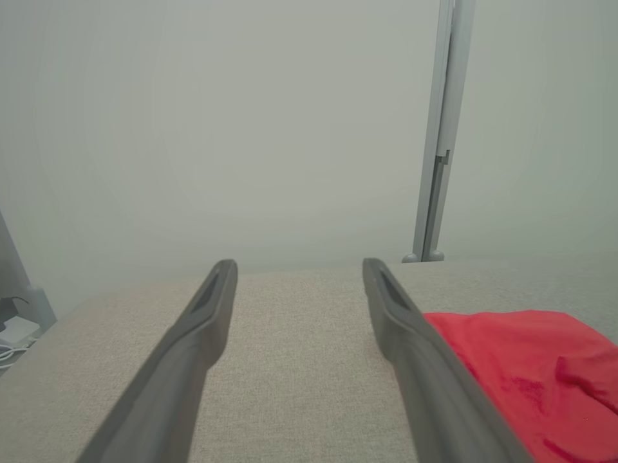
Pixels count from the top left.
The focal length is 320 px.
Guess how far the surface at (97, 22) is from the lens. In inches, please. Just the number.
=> 23.0
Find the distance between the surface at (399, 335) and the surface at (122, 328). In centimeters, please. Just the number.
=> 41.8
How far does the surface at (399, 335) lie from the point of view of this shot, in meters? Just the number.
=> 0.079
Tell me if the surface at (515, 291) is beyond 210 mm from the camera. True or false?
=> True.
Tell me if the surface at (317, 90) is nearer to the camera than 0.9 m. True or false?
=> True.
